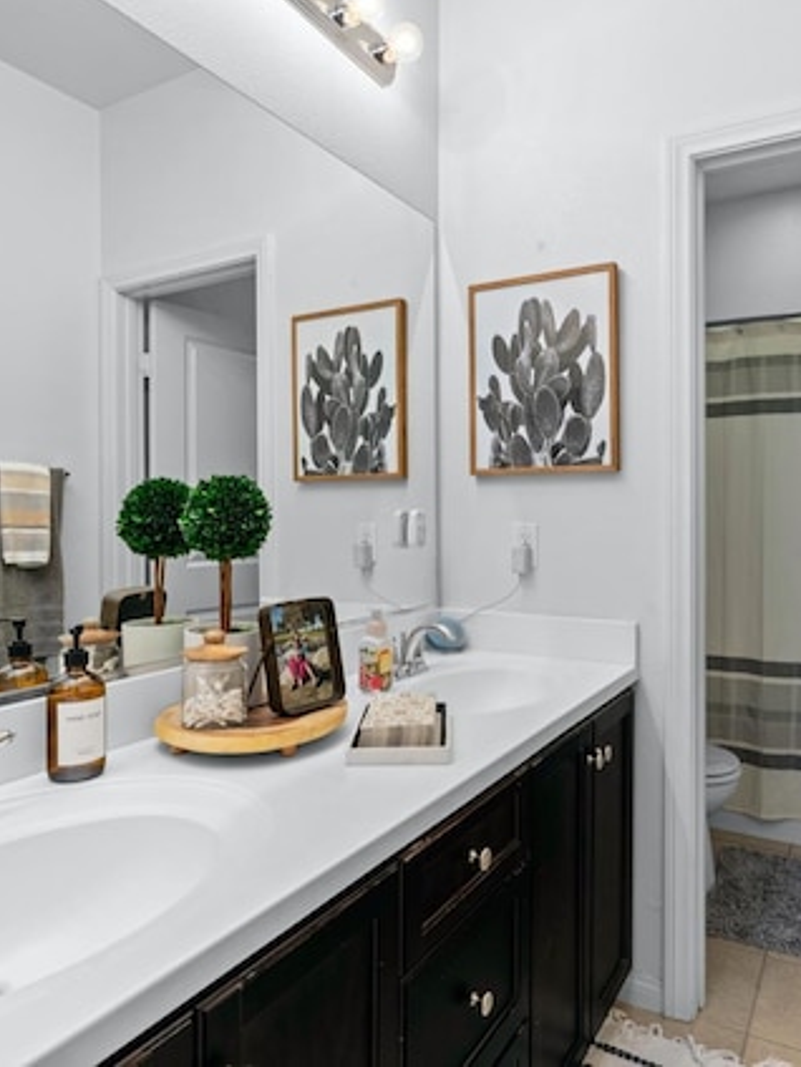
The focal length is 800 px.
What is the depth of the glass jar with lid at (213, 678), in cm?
124.5
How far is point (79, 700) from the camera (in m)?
1.125
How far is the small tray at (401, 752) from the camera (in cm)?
119.6
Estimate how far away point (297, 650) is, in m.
1.350
